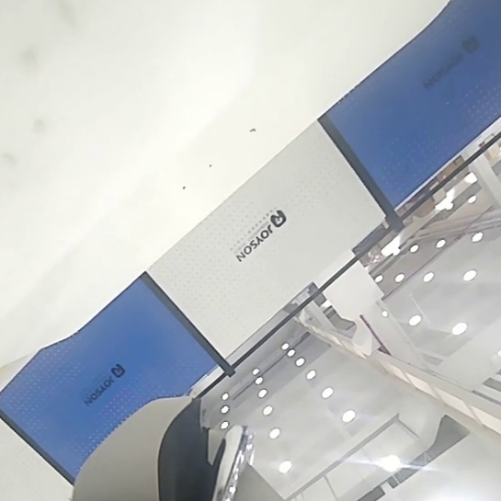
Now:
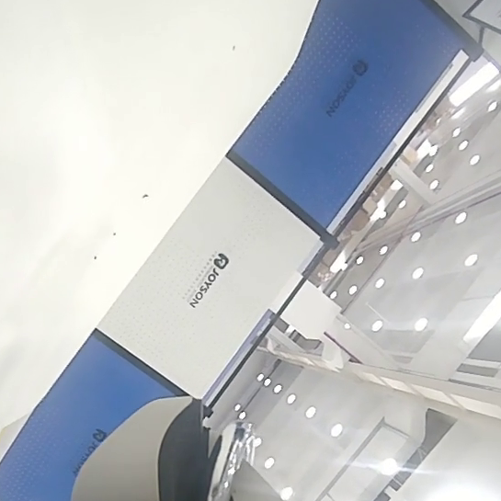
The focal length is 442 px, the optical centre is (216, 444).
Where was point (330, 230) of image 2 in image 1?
[398, 211]
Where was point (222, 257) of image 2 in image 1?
[279, 215]
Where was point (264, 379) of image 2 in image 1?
[288, 349]
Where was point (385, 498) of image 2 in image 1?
[380, 493]
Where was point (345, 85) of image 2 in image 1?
[449, 59]
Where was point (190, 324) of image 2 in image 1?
[232, 278]
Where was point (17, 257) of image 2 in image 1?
[124, 168]
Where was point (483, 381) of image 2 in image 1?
out of view
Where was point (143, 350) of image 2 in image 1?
[179, 294]
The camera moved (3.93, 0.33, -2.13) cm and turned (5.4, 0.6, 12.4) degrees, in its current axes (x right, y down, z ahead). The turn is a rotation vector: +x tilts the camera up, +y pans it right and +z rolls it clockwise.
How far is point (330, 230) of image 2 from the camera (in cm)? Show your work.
In image 1: (398, 211)
Lens distortion: too large to triangulate
Estimated depth ≈ 285.9 cm
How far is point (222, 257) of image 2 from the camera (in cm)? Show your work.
In image 1: (279, 215)
Lens distortion: small
With the camera's turn undone = (279, 215) rotated by (-5.4, -0.6, -12.4) degrees = (228, 258)
Shift in x = 228 − 222 = 6 px, too small to triangulate
Estimated depth ≈ 284.5 cm
